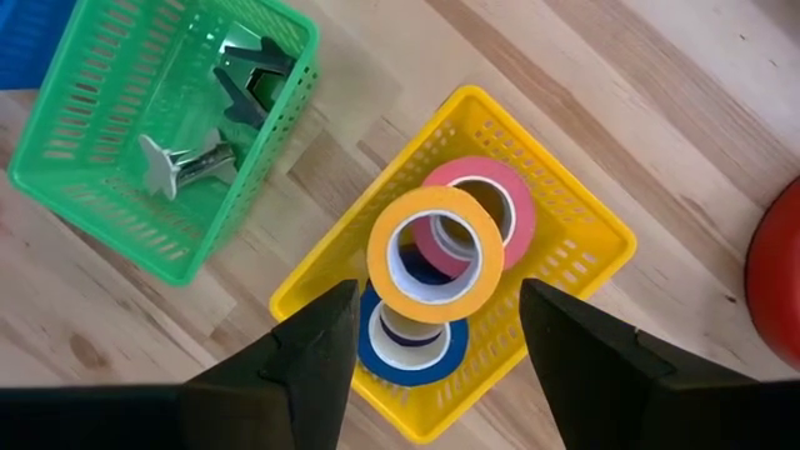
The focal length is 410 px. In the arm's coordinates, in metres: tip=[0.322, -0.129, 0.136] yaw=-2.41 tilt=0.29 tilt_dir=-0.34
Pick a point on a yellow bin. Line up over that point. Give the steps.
Yellow bin: at (569, 281)
Going straight down, the gripper lands at: (455, 242)
Gap right in the image ≈ 0.058 m
Gap up in the image ≈ -0.020 m
Image right, in the arm's axes = (cos(yaw), sin(yaw)) = (cos(-2.41), sin(-2.41)) = (-0.744, -0.668)
Image up, in the arm's axes = (-sin(yaw), cos(yaw)) = (0.668, -0.744)
Move = gap right · image right + gap up · image up = 0.058 · (-0.744, -0.668) + (-0.020) · (0.668, -0.744) = (-0.057, -0.024) m
Goal = tip + move = (0.322, -0.129) + (-0.057, -0.024) = (0.265, -0.153) m
Distance to move = √((-0.057)² + (-0.024)²) = 0.062 m
Already lined up (within 0.02 m)? 0.062 ≥ 0.02, so no
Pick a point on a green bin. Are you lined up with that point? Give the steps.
Green bin: at (88, 175)
Going straight down, the gripper lands at: (455, 242)
Gap right in the image ≈ -0.221 m
Gap up in the image ≈ 0.034 m
Image right, in the arm's axes = (cos(yaw), sin(yaw)) = (cos(-2.41), sin(-2.41)) = (-0.744, -0.668)
Image up, in the arm's axes = (-sin(yaw), cos(yaw)) = (0.668, -0.744)
Move = gap right · image right + gap up · image up = -0.221 · (-0.744, -0.668) + 0.034 · (0.668, -0.744) = (0.187, 0.122) m
Goal = tip + move = (0.322, -0.129) + (0.187, 0.122) = (0.509, -0.007) m
Distance to move = √(0.187² + 0.122²) = 0.223 m
Lined up (within 0.02 m)? 0.223 ≥ 0.02, so no
